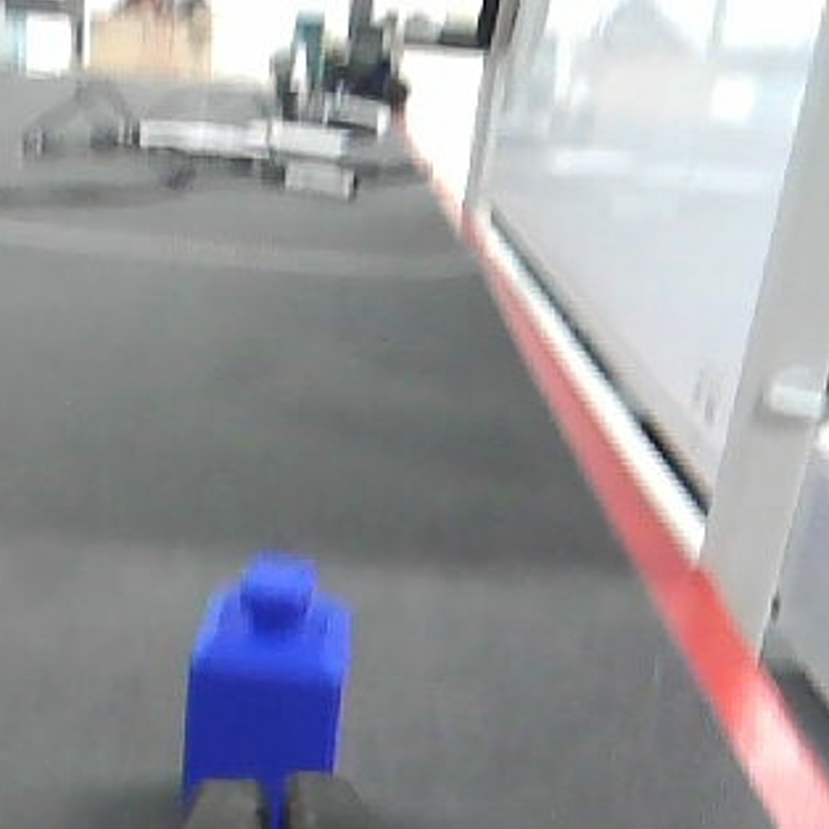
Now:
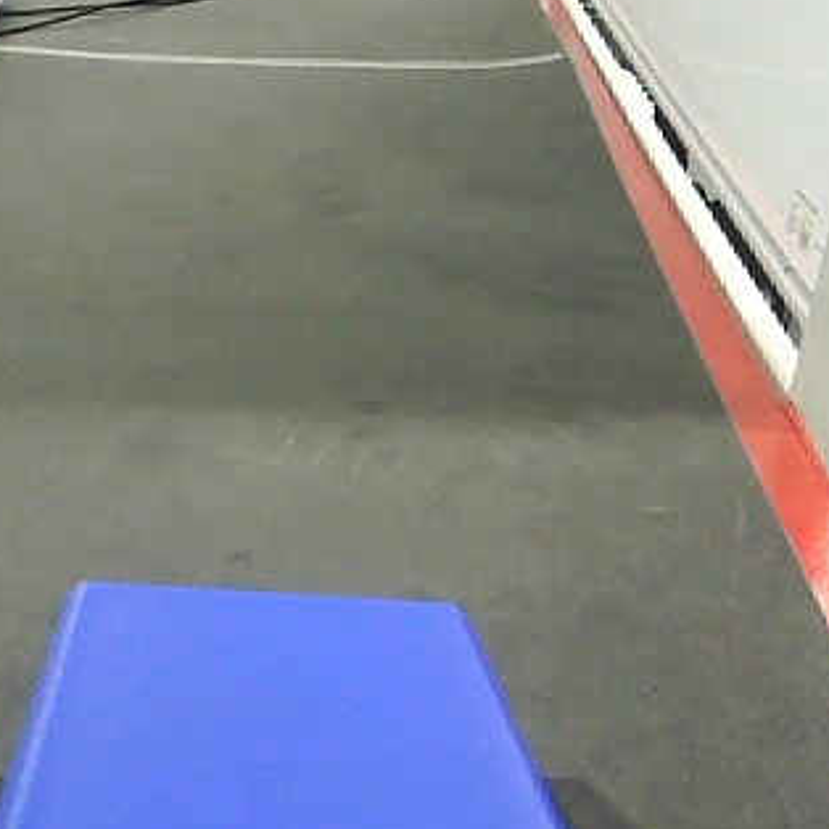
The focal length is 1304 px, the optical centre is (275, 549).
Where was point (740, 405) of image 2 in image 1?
[652, 569]
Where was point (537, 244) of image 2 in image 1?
[449, 418]
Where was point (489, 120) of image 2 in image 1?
[404, 313]
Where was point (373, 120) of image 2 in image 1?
[291, 305]
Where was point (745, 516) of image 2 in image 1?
[661, 670]
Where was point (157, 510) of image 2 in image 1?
[43, 634]
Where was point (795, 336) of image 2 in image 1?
[705, 505]
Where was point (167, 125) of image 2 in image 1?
[88, 296]
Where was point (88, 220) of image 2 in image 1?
out of view
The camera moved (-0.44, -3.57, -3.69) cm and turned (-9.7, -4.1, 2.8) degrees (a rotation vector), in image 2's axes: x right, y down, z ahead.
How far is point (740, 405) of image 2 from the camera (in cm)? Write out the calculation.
Same point in image 1: (652, 569)
Lens distortion: small
Corrected for the turn = (652, 569) rotated by (9.7, 4.1, -2.8) degrees = (756, 323)
Shift in y = 323 - 405 = -82 px
Pixels from centre = 323 - 549 = -226 px
Depth = (focal length · move down - pixels from centre · move ahead) / shift = (1304 · (-3.57) - (-226) · (-3.69)) / (-82) = (-4655.28 - 833.94) / (-82) = -5489.22 / (-82) = 66.9 cm
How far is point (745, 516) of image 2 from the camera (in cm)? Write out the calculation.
Same point in image 1: (661, 670)
Lens distortion: small
Corrected for the turn = (661, 670) rotated by (9.7, 4.1, -2.8) degrees = (765, 427)
Shift in y = 427 - 516 = -89 px
Pixels from centre = 427 - 549 = -122 px
Depth = (focal length · move down - pixels from centre · move ahead) / shift = (1304 · (-3.57) - (-122) · (-3.69)) / (-89) = (-4655.28 - 450.18) / (-89) = -5105.46 / (-89) = 57.4 cm
